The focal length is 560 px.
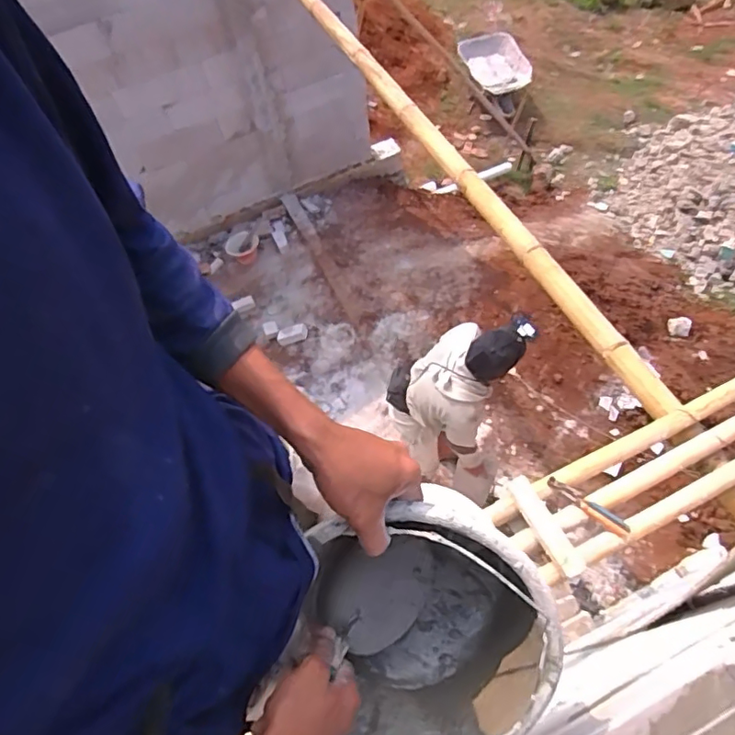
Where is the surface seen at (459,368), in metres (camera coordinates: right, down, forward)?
(0.350, 0.005, 2.111)

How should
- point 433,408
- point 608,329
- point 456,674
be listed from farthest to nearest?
point 433,408 > point 608,329 > point 456,674

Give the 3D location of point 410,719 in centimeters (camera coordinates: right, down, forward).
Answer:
(4.4, 36.3, 57.3)

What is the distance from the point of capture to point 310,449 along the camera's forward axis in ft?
1.488

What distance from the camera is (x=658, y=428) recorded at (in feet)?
5.120

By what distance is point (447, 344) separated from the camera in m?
2.187

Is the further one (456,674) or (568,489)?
(568,489)

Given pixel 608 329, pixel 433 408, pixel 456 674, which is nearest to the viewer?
pixel 456 674

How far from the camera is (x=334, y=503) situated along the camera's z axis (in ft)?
1.525

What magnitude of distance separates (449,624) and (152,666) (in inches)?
14.98

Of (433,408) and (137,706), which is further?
(433,408)

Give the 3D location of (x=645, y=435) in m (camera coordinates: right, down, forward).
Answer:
(0.780, 0.190, 1.562)

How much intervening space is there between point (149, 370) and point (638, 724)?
0.568 metres

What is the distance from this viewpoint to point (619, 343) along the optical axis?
1.722 m

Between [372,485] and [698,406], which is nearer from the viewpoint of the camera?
[372,485]

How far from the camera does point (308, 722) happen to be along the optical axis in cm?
46.2

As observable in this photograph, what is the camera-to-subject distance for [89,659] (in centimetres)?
30.0

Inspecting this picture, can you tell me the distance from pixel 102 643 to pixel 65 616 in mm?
44

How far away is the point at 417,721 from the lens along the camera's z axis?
57.0 cm

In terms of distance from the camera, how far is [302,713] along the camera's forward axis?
462mm

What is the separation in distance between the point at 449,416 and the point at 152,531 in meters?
1.882

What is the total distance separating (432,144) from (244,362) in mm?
2054

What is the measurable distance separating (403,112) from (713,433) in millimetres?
1734
